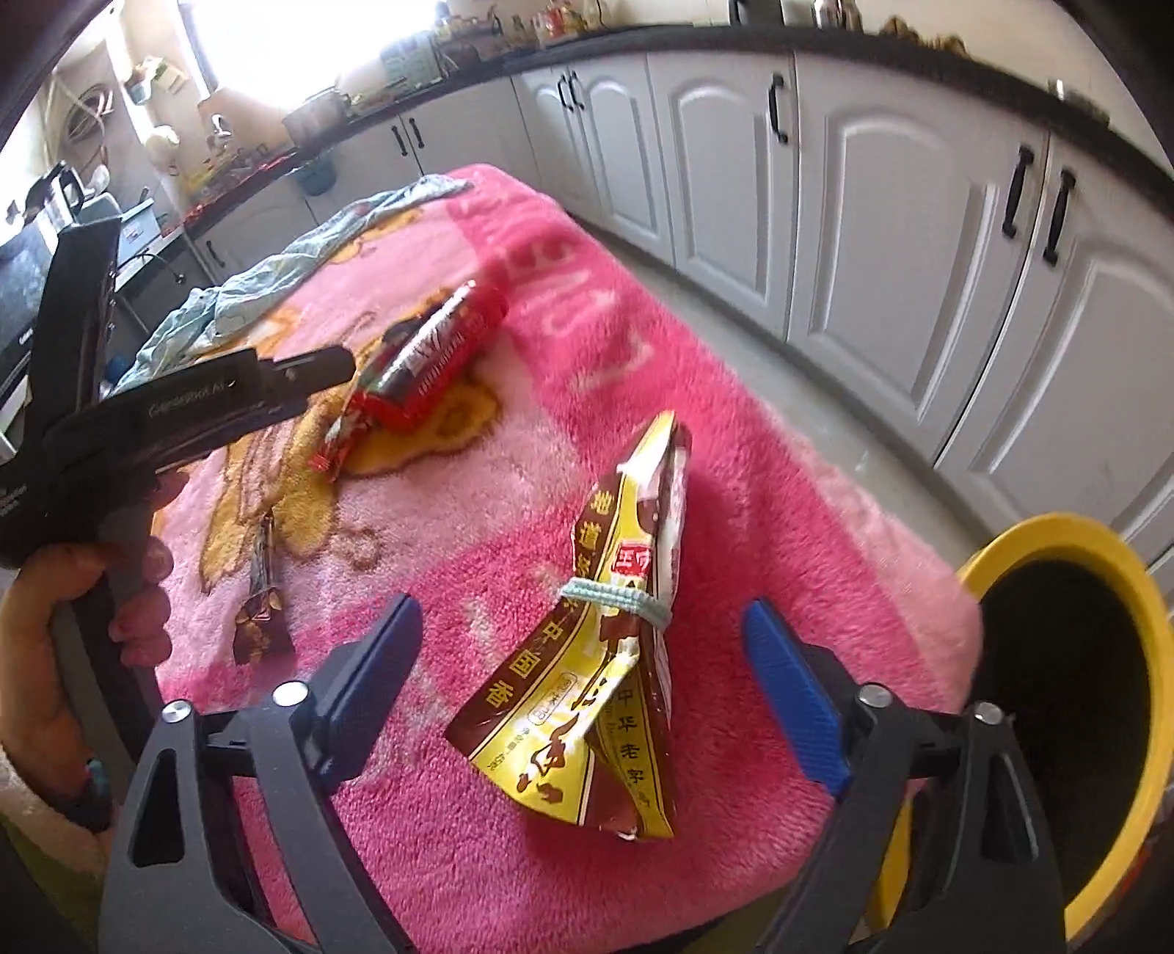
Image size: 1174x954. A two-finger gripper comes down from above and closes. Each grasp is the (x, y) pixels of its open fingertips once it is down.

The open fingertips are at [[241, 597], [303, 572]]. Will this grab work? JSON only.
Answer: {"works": true}

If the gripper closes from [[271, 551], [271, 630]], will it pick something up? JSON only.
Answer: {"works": false, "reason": "too_narrow"}

